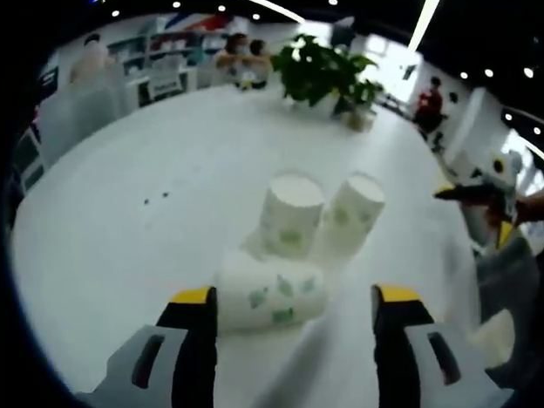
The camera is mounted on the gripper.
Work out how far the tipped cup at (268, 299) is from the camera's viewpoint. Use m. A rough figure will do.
About 0.12 m.
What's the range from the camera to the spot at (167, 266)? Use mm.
175 mm from the camera.
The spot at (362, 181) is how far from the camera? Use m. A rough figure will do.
It's about 0.18 m away.
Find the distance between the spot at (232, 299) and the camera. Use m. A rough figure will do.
I'd say 0.11 m.
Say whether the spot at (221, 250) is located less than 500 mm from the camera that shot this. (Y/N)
Y
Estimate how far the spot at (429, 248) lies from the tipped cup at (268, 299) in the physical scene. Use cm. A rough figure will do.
About 30 cm.
